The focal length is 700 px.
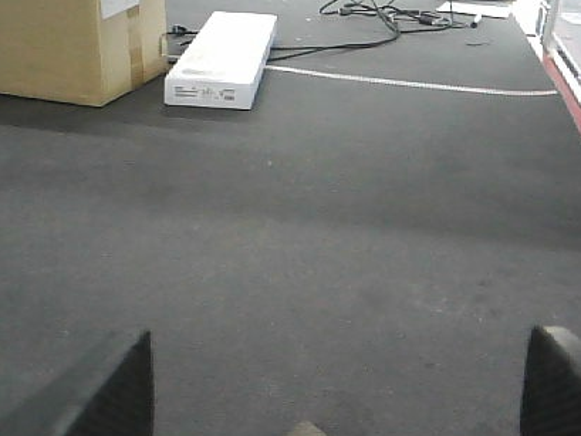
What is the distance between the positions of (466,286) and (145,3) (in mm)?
789

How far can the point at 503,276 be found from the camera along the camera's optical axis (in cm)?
69.5

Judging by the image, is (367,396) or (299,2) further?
(299,2)

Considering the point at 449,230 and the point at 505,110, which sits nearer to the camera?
the point at 449,230

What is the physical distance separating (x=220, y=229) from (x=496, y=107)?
659 millimetres

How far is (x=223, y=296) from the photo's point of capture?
0.648 m

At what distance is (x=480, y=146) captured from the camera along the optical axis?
3.382 ft

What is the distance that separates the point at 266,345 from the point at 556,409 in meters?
0.482

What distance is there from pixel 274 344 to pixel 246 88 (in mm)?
627

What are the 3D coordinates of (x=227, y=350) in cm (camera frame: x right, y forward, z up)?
(-5.0, 57.6, -10.7)

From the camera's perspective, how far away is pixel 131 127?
1040 millimetres

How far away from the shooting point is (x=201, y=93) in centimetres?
113.0

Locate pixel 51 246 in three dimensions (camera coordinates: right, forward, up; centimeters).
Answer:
(-23.6, 71.9, -2.8)

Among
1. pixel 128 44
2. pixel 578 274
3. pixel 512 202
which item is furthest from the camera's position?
pixel 128 44

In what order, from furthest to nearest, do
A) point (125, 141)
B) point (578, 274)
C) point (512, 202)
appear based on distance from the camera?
point (125, 141) → point (512, 202) → point (578, 274)

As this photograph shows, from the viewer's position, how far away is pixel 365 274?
27.13 inches

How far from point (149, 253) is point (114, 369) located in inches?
24.26

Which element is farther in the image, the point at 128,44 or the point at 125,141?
the point at 128,44

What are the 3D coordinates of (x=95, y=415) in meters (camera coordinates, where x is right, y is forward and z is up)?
(-0.027, 0.101, -0.028)

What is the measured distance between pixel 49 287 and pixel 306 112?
1.944 feet

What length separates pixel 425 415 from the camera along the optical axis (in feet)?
1.684

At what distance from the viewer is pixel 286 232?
2.513 ft

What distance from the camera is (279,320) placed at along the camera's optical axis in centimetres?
61.6
